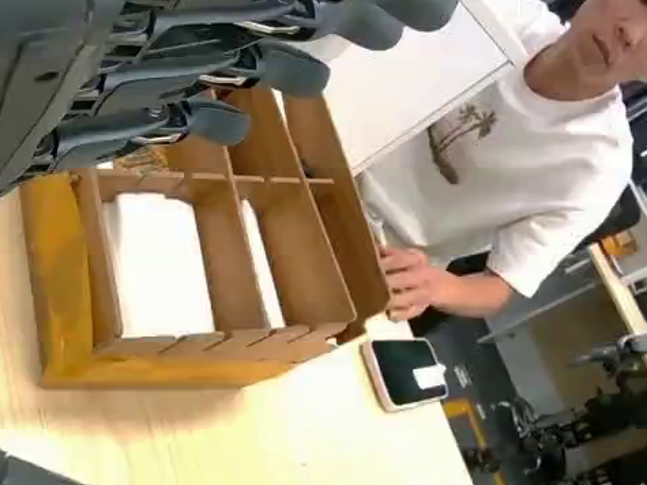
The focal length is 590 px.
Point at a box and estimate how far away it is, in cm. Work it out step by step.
Position in the image: (313, 243)
Edges: (36, 308), (357, 198)
Apparent size = sqrt((357 - 36)**2 + (308 - 198)**2) = 339 px
Actual size ~ 20.4 cm
Distance = focal length * actual size / apparent size = 590 * 20.4 / 339 = 35.5 cm
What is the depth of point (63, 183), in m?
0.32
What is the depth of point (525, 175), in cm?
81.8
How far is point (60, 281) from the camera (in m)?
0.32
